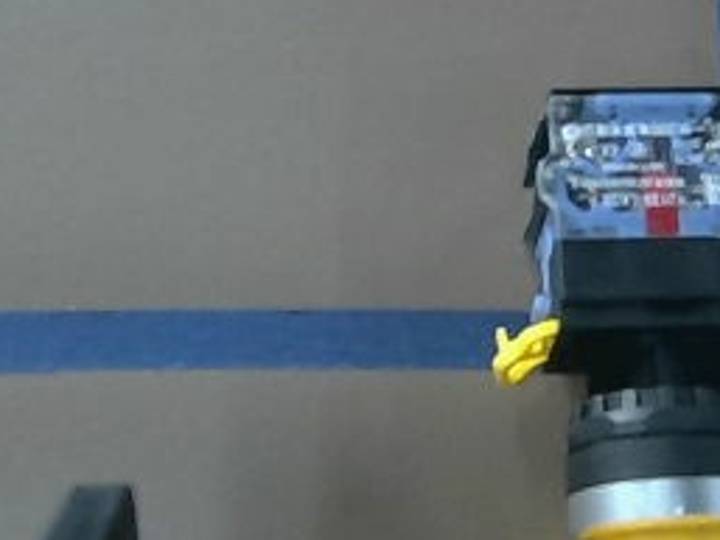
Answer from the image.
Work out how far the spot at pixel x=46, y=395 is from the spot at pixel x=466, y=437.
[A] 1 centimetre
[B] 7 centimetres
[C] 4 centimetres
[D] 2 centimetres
B
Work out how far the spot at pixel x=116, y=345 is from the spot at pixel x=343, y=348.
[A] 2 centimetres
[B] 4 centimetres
B
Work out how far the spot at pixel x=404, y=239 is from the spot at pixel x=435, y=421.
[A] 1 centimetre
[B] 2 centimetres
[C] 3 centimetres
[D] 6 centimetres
C
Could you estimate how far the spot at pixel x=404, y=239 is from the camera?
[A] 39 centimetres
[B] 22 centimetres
B
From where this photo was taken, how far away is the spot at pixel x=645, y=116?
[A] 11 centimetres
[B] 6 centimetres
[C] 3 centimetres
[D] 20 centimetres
D
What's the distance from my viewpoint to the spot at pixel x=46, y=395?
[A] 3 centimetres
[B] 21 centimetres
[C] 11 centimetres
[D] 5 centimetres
B
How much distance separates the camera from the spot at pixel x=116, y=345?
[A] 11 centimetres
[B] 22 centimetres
B
